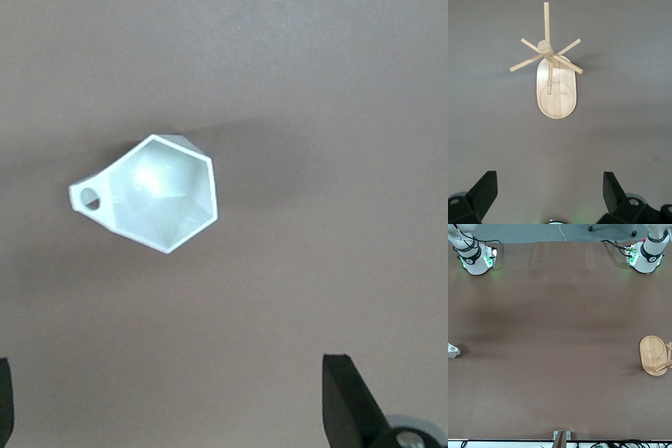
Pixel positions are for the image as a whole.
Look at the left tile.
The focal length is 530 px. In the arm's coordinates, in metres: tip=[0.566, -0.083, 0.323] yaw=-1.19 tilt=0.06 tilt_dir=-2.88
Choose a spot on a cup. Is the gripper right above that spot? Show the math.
Cup: at (158, 193)
Going straight down, the gripper lands at: (188, 181)
Offset right in the image: about -0.027 m
Offset up in the image: about -0.012 m
Image right, in the arm's axes = (cos(yaw), sin(yaw)) = (cos(-1.19), sin(-1.19)) = (0.372, -0.928)
Image up, in the arm's axes = (-sin(yaw), cos(yaw)) = (0.928, 0.372)
Move = offset right * image right + offset up * image up = -0.027 * (0.372, -0.928) + (-0.012) * (0.928, 0.372) = (-0.021, 0.021) m
New position = tip + move = (0.566, -0.083) + (-0.021, 0.021) = (0.545, -0.062) m
Length of the move = sqrt((-0.021)^2 + 0.021^2) = 0.030 m
Lined up (within 0.02 m)? 0.030 >= 0.02, so no
